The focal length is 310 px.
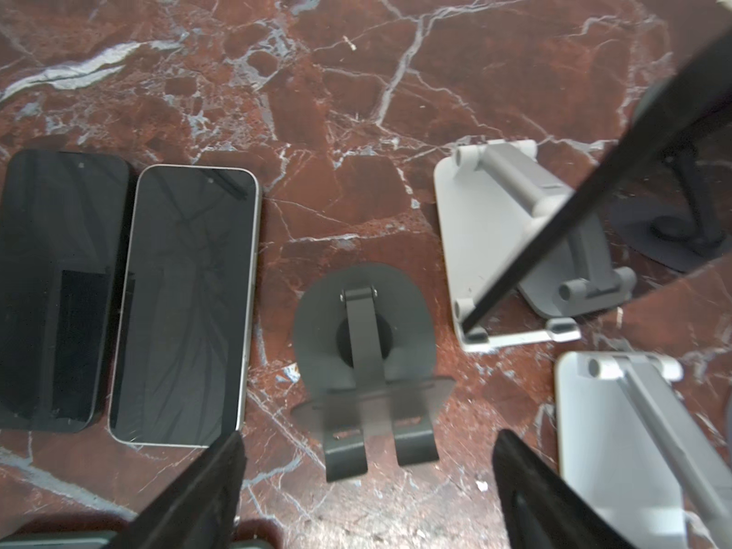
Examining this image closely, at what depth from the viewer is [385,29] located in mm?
207

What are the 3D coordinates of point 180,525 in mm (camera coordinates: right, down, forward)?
(-40, 50, 66)

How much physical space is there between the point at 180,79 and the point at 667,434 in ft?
1.059

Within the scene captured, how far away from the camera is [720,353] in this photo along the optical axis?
18.8 cm

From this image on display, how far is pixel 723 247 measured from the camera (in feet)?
0.319

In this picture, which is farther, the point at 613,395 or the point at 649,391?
the point at 613,395

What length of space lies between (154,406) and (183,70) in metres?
0.194

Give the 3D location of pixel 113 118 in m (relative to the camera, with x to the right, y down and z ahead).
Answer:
(-0.160, -0.092, 0.194)

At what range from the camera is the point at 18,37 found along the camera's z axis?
199mm

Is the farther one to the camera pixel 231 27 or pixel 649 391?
pixel 231 27

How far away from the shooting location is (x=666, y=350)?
18.7 cm

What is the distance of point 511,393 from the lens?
0.594 feet

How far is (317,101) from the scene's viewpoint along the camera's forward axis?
19.9cm

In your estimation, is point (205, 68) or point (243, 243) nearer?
point (243, 243)

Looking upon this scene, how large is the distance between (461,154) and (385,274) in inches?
3.00

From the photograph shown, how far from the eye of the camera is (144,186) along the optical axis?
0.180 metres

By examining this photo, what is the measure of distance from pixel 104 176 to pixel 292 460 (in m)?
0.188
